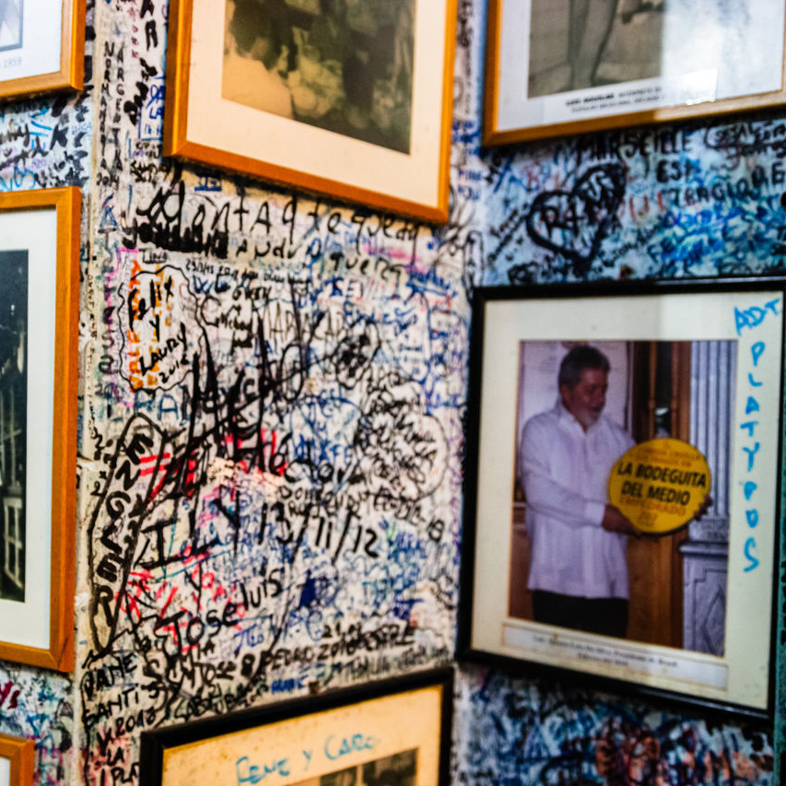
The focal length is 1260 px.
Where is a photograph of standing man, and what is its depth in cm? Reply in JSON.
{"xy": [576, 503], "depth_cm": 95.8}
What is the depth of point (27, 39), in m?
0.792
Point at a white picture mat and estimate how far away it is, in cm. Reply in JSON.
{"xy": [39, 420], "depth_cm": 79.3}
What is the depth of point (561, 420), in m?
0.965
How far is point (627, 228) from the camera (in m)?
0.948
